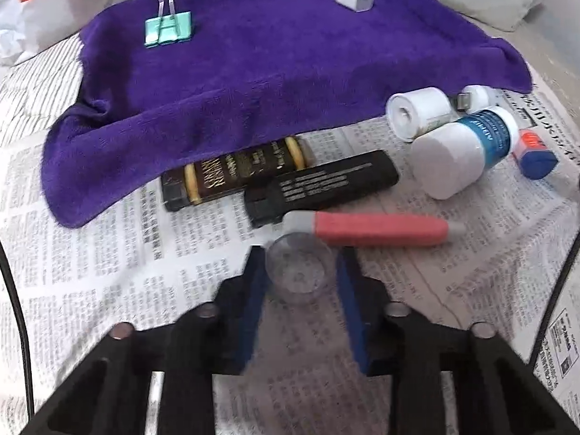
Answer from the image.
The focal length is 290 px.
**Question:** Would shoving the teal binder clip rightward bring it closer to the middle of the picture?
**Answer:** yes

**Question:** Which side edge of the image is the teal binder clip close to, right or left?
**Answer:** left

